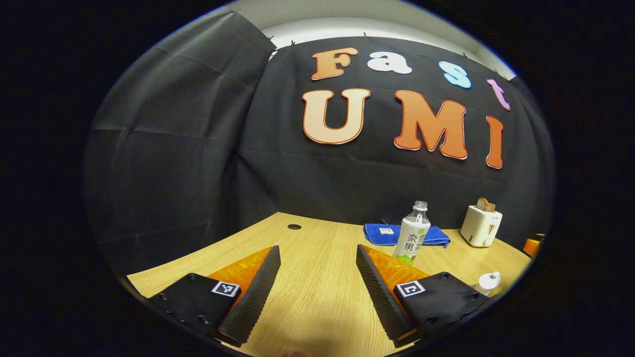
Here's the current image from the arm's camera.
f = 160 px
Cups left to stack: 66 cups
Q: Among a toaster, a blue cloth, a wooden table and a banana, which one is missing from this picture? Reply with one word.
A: Banana
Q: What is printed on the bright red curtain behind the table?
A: The curtain is black, not red.
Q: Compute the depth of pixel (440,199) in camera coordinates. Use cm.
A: The camera is 63.2 cm from pixel (440,199).
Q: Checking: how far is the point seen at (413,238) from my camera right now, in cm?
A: Looks like 25.2 cm.
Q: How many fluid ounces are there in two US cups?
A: Two US cups hold 16 US fluid ounces.
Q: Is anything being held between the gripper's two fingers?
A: No, nothing is held.
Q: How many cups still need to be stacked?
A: There are 66 cups left to stack.
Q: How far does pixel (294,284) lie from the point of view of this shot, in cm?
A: I'd say 27.6 cm.
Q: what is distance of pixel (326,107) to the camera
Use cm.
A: Pixel (326,107) sits about 71.9 cm away.
